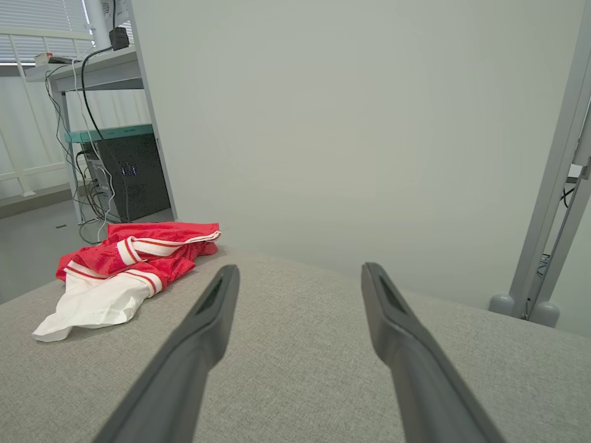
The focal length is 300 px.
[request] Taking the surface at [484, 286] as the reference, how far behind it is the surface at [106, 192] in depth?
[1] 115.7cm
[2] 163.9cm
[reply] 1
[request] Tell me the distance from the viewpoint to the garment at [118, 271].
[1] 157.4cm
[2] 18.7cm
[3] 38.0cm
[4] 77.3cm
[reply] 3
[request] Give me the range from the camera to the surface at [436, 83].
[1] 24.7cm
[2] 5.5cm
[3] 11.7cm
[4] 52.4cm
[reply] 4
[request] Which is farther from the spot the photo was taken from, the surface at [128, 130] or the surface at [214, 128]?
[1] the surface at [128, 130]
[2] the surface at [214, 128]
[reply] 1
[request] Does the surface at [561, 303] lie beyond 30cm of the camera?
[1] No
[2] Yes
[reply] 2
